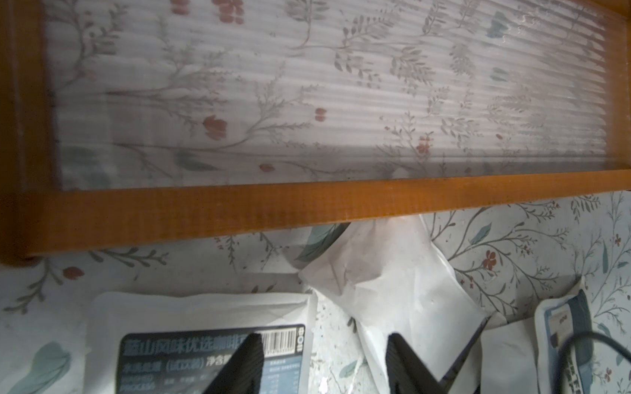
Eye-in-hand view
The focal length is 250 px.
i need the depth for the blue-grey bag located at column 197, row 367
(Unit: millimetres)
121 mm.
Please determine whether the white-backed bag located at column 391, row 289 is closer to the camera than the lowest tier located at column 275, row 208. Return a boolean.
False
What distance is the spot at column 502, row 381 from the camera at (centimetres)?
17.7 cm.
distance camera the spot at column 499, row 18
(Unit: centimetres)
21.0 cm.
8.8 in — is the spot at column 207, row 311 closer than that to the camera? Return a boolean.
True
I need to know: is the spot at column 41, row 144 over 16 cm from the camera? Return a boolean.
False
